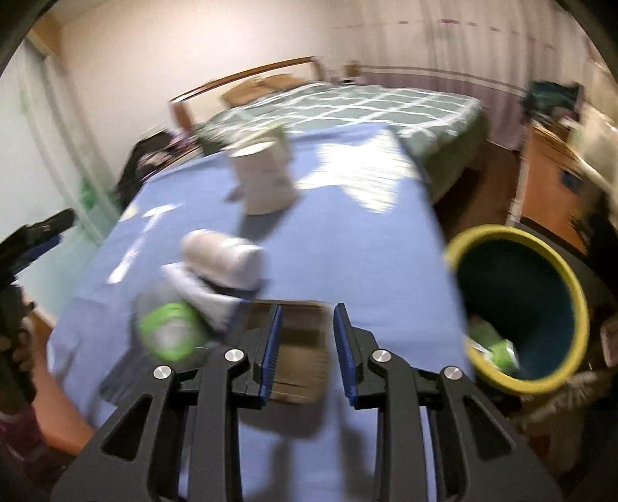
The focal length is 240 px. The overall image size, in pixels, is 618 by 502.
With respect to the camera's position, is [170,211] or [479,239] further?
[170,211]

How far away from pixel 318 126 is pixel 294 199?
3.258 feet

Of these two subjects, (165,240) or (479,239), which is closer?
(479,239)

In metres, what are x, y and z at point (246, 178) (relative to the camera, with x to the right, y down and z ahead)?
(-0.071, -0.088, 0.266)

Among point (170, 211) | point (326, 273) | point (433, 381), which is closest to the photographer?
point (433, 381)

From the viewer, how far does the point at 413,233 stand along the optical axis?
0.732ft

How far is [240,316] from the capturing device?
0.179 meters

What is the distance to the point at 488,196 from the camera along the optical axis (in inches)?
53.85

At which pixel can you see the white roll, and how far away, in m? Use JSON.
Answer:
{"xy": [221, 260], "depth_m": 0.191}

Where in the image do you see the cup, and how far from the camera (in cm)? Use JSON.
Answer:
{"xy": [262, 177], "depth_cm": 26.7}

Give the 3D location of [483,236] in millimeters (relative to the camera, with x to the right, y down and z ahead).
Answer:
(240, -21, 255)

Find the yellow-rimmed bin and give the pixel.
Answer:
(522, 309)

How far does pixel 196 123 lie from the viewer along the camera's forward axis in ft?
6.408

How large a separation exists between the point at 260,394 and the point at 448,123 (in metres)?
1.345

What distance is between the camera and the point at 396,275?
0.192 m

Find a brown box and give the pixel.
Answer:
[297,347]

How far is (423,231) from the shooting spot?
221 millimetres

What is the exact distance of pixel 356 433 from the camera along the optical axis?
0.372 feet

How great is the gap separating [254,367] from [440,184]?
1246mm

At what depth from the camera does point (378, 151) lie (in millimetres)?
358

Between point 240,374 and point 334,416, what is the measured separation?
3.69 inches
